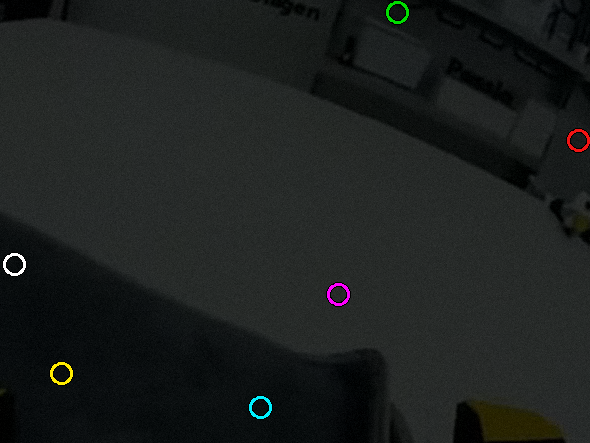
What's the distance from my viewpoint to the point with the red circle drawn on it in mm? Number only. 1613
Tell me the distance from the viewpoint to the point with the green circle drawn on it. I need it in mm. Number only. 2271
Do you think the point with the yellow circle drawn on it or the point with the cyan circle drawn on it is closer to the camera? point with the yellow circle drawn on it
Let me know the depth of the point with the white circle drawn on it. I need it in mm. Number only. 231
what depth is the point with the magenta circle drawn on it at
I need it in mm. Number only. 341
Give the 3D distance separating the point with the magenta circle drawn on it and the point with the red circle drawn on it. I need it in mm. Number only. 1851
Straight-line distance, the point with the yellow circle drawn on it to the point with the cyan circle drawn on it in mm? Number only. 108
